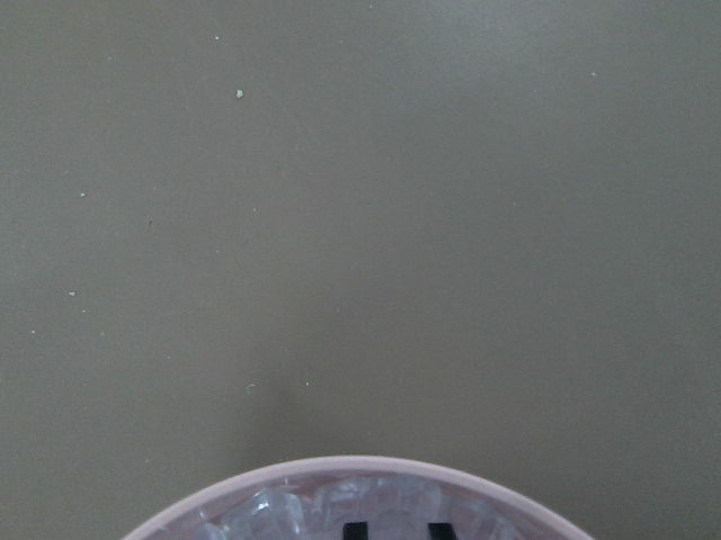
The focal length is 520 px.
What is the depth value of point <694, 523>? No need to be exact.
220 millimetres from the camera.
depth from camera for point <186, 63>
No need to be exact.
Maybe 269 millimetres.
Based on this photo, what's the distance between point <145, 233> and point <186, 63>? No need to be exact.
My estimate is 91 millimetres.
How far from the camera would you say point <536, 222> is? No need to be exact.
I'd estimate 247 millimetres.
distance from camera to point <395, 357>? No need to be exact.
About 238 millimetres.
